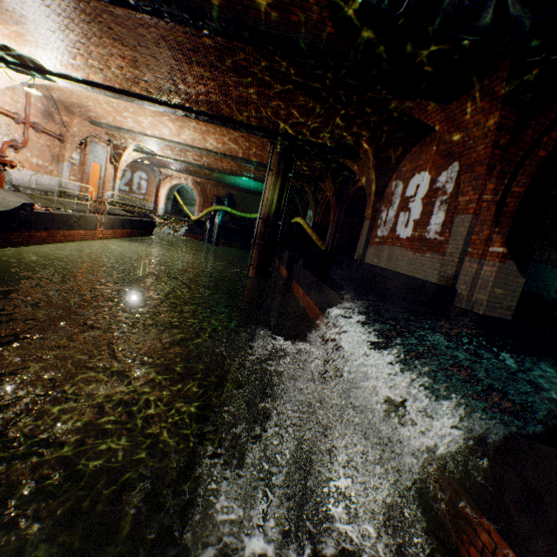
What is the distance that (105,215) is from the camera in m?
15.5

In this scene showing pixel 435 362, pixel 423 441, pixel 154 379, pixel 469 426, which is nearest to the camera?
pixel 469 426

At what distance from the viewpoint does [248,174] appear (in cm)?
1892

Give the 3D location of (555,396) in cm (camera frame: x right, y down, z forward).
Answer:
(351, 149, 352)

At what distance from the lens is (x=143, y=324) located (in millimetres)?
15023

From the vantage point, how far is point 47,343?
10.5 metres

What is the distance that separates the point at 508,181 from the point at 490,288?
199 centimetres

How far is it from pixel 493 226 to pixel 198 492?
8446 millimetres

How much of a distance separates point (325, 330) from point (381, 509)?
11.7ft

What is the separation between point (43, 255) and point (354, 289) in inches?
459

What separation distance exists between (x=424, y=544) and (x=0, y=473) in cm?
825

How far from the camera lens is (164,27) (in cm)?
568

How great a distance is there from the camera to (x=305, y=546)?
16.4ft

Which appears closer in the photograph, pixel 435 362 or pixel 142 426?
pixel 435 362

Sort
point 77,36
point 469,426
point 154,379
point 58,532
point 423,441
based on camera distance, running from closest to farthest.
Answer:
1. point 469,426
2. point 423,441
3. point 58,532
4. point 77,36
5. point 154,379

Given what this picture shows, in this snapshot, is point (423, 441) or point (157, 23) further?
point (157, 23)

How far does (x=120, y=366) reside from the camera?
10.7 m

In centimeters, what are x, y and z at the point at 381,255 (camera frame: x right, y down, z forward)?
(352, -79, 952)

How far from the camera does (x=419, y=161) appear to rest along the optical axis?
8.31 meters

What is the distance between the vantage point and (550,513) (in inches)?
68.2

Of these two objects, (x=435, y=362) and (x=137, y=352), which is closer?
(x=435, y=362)

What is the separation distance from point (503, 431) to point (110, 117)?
1679 cm

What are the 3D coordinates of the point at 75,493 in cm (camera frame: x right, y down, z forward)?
(-432, 456, 592)
